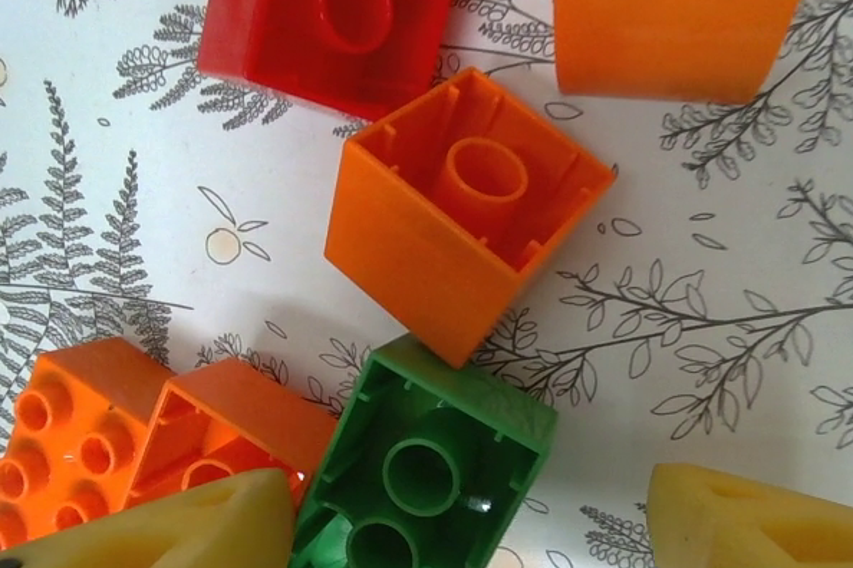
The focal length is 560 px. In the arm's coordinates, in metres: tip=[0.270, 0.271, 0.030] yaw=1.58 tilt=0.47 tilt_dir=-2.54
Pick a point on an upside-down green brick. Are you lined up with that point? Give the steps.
Upside-down green brick: pixel (417, 488)
Where the gripper would land: (470, 492)
Offset right in the picture ≈ -0.009 m
Offset up in the picture ≈ 0.001 m
Picture right, in the arm's axes = (cos(yaw), sin(yaw)) = (cos(1.58), sin(1.58)) = (-0.009, 1.000)
Picture up, in the arm's axes = (-sin(yaw), cos(yaw)) = (-1.000, -0.009)
Move = offset right × picture right + offset up × picture up = -0.009 × (-0.009, 1.000) + 0.001 × (-1.000, -0.009) = (-0.001, -0.009) m
New position = tip + move = (0.270, 0.271) + (-0.001, -0.009) = (0.269, 0.262) m
Length of the move = √((-0.001)² + (-0.009)²) = 0.009 m
Lined up (within 0.02 m)? 0.009 < 0.02, so yes
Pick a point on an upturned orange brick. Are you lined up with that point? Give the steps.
Upturned orange brick: pixel (467, 208)
Where the gripper would land: (470, 492)
Offset right in the picture ≈ 0.001 m
Offset up in the picture ≈ 0.047 m
Picture right, in the arm's axes = (cos(yaw), sin(yaw)) = (cos(1.58), sin(1.58)) = (-0.009, 1.000)
Picture up, in the arm's axes = (-sin(yaw), cos(yaw)) = (-1.000, -0.009)
Move = offset right × picture right + offset up × picture up = 0.001 × (-0.009, 1.000) + 0.047 × (-1.000, -0.009) = (-0.047, 0.001) m
New position = tip + move = (0.270, 0.271) + (-0.047, 0.001) = (0.223, 0.272) m
Length of the move = √((-0.047)² + 0.001²) = 0.047 m
Lined up (within 0.02 m)? 0.047 ≥ 0.02, so no
